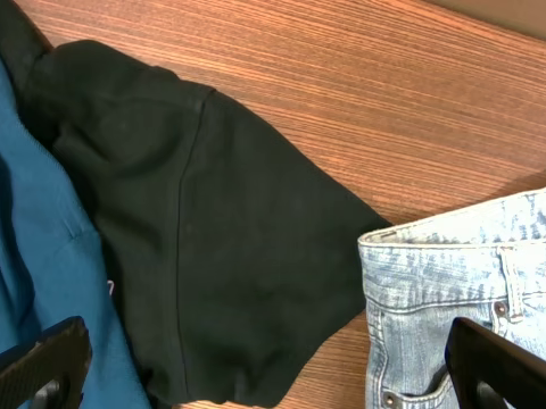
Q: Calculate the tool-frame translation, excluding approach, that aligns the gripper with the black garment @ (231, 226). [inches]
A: 1.0 inches left; 1.9 inches down
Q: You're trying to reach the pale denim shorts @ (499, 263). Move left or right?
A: right
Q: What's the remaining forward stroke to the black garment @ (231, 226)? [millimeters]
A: 142 millimeters
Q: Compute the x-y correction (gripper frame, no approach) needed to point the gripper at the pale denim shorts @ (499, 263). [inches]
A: 6.0 inches right; 2.7 inches down
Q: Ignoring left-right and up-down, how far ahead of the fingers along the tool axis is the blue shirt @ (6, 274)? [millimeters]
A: 101 millimeters
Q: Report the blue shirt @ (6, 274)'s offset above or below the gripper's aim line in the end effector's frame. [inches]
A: 2.2 inches down
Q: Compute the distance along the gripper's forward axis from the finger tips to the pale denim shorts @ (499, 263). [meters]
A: 0.132 meters
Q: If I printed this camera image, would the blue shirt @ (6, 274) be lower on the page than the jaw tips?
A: no
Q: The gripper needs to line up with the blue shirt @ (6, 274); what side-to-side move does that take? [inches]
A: 6.0 inches left
